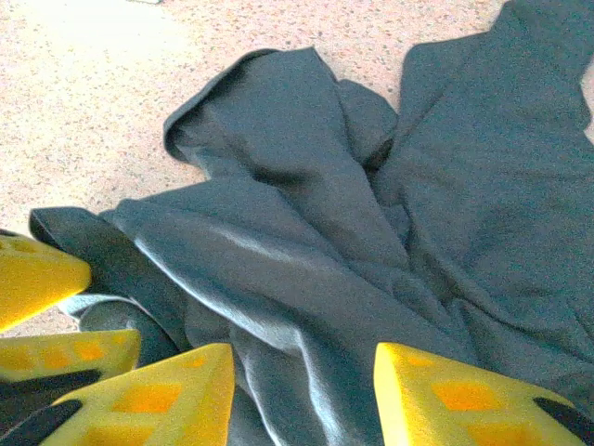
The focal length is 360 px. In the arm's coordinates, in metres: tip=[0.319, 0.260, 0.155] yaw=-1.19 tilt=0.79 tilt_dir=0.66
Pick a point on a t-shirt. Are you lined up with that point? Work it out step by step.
T-shirt: at (306, 214)
Where the gripper would land, going straight down: (342, 352)
Error right in the picture ≈ -0.018 m
Error up in the picture ≈ 0.065 m
Picture right, in the arm's axes = (cos(yaw), sin(yaw)) = (cos(-1.19), sin(-1.19)) = (0.372, -0.928)
Picture up, in the arm's axes = (-sin(yaw), cos(yaw)) = (0.928, 0.372)
Move = error right · picture right + error up · picture up = -0.018 · (0.372, -0.928) + 0.065 · (0.928, 0.372) = (0.054, 0.041) m
New position = tip + move = (0.319, 0.260) + (0.054, 0.041) = (0.373, 0.301) m
Length of the move = √(0.054² + 0.041²) = 0.068 m
Lined up (within 0.02 m)? 0.068 ≥ 0.02, so no
